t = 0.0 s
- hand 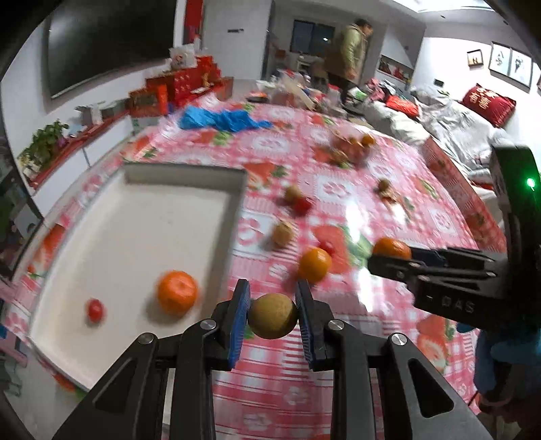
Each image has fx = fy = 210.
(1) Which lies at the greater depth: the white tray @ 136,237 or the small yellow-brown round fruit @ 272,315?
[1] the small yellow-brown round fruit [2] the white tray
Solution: 2
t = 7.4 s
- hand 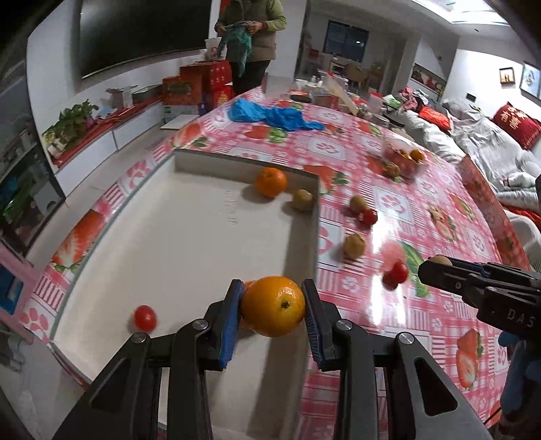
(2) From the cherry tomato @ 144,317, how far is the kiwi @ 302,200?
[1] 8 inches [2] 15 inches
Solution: 1
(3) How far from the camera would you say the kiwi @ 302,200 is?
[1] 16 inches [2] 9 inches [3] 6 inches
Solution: 2
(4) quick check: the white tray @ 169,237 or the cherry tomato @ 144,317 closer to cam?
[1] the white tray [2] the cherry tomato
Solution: 2
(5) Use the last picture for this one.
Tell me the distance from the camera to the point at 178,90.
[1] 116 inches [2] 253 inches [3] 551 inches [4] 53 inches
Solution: 4
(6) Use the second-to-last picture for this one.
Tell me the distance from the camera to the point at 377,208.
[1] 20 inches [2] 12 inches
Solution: 2
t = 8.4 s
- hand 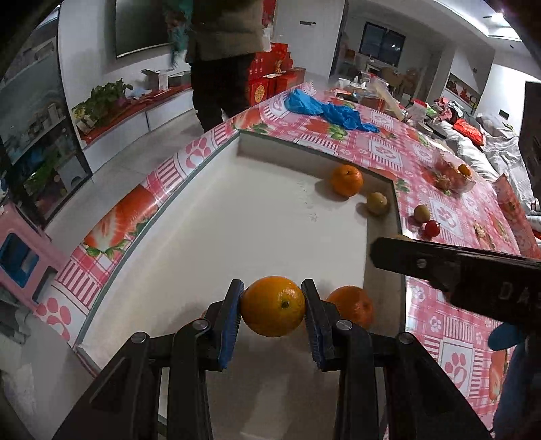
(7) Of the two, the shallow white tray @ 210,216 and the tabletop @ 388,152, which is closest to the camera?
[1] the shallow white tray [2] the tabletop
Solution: 1
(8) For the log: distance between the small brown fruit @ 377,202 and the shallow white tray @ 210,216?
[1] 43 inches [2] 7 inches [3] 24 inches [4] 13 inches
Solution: 2
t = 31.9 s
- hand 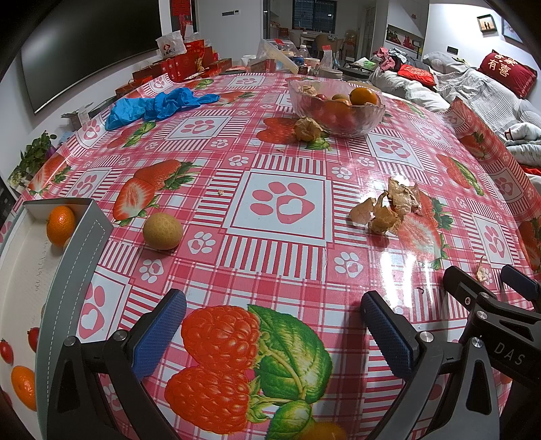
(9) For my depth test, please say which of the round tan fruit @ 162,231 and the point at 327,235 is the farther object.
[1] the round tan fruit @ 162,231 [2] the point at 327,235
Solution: 2
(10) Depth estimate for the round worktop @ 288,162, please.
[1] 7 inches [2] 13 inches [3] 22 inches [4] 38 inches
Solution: 1
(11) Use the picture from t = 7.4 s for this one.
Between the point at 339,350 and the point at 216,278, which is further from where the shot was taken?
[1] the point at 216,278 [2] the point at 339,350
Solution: 1
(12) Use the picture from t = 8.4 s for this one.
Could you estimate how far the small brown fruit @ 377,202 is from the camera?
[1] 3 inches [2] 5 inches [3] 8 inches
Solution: 3
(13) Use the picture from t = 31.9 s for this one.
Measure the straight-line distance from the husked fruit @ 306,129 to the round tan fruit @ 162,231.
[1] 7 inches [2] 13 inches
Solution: 1
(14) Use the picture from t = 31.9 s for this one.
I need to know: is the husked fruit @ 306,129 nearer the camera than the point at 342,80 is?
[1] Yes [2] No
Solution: 1
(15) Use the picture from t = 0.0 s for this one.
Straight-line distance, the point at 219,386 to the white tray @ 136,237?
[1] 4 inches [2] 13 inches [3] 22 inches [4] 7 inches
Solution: 4
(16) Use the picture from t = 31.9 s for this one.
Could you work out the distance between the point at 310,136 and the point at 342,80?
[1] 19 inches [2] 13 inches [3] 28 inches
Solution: 1
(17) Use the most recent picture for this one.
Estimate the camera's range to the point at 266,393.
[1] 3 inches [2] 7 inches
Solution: 1
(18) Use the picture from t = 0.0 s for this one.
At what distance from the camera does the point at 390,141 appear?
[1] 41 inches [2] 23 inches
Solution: 2
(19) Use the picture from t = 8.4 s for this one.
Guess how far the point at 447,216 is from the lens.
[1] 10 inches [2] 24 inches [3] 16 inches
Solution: 1
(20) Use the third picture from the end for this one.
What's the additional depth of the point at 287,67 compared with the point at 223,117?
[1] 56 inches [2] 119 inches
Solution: 2
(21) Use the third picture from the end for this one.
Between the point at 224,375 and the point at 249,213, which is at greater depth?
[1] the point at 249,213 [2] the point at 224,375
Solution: 1
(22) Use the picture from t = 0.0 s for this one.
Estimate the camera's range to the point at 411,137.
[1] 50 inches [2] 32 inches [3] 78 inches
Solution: 1
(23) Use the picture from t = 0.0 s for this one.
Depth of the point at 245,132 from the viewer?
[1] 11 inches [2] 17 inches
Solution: 2
